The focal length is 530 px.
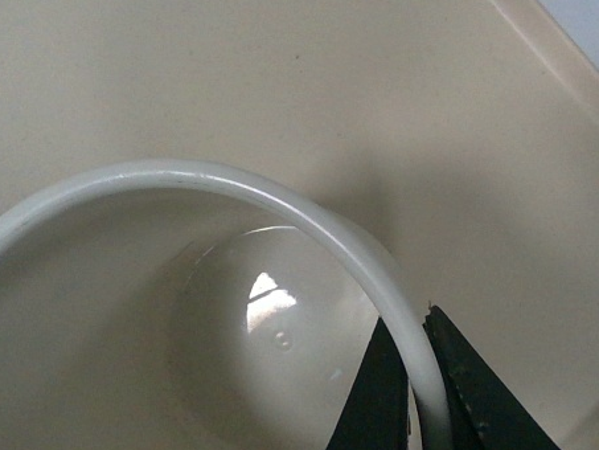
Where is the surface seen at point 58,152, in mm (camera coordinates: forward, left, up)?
(209, 92, 28)

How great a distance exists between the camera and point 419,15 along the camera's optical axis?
211 mm

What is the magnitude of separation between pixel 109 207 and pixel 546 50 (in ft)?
0.615

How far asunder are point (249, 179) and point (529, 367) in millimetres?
158

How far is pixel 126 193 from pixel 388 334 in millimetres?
49

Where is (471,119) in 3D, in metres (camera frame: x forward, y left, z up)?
(0.206, -0.069, 0.042)

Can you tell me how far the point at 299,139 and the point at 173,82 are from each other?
0.055 metres

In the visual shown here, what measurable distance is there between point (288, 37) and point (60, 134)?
9.7 cm

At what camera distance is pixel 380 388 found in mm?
75

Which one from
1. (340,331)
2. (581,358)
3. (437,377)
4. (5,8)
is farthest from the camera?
(5,8)

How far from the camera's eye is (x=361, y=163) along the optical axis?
8.06 inches

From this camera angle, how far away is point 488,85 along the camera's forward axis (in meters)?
0.207

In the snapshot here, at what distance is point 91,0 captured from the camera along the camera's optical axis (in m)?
0.216

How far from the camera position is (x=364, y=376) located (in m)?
0.078

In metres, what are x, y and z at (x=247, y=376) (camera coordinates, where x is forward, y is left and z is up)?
(0.163, 0.015, -0.046)

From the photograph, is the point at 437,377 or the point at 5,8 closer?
the point at 437,377

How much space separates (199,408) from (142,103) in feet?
0.385

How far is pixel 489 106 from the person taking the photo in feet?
0.675

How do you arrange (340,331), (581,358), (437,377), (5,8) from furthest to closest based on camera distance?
(5,8)
(581,358)
(340,331)
(437,377)

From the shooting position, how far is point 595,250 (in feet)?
0.650

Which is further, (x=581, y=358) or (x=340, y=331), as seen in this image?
(x=581, y=358)

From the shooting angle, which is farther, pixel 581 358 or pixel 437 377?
pixel 581 358

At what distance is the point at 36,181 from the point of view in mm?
208
